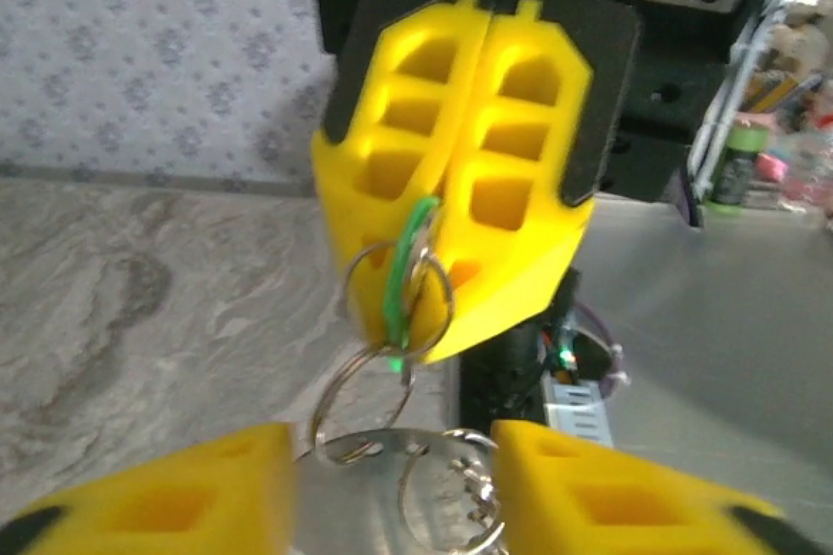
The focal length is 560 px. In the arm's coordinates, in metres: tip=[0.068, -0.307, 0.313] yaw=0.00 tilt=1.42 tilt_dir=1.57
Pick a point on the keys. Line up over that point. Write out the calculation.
Keys: at (407, 257)
Where the gripper would land: below the image
Error right in the image ≈ 0.001 m
Error up in the image ≈ 0.014 m
Image right, in the arm's axes = (cos(yaw), sin(yaw)) = (cos(0.00), sin(0.00)) = (1.000, 0.000)
Image up, in the arm's axes = (-sin(yaw), cos(yaw)) = (0.000, 1.000)
Move = error right * image right + error up * image up = 0.001 * (1.000, 0.000) + 0.014 * (0.000, 1.000) = (0.001, 0.014) m
New position = tip + move = (0.068, -0.307) + (0.001, 0.014) = (0.069, -0.293) m
Distance to move = sqrt(0.001^2 + 0.014^2) = 0.014 m
Lined up before moving (within 0.02 m)? 0.014 < 0.02, so yes
